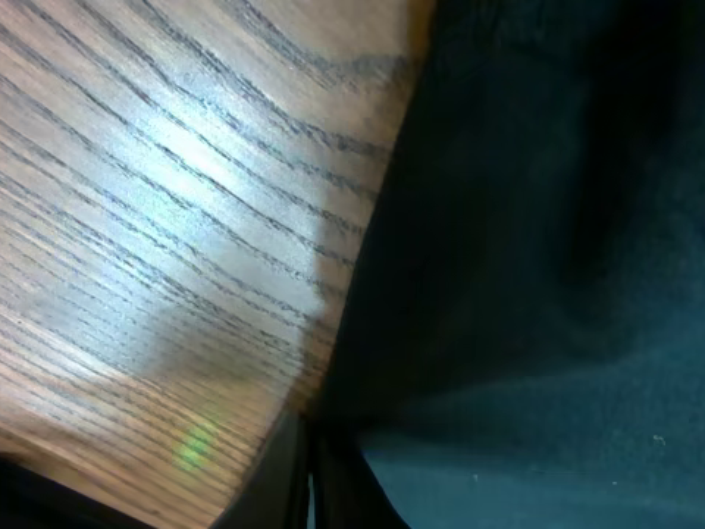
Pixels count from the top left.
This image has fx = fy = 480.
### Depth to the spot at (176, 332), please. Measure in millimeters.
118 mm

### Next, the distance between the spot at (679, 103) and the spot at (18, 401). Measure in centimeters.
18.3 cm

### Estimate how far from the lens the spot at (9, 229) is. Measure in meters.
0.102 m

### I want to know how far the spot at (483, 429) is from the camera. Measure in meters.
0.124 m

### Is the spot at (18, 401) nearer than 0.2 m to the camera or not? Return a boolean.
true

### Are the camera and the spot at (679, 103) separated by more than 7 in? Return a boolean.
false

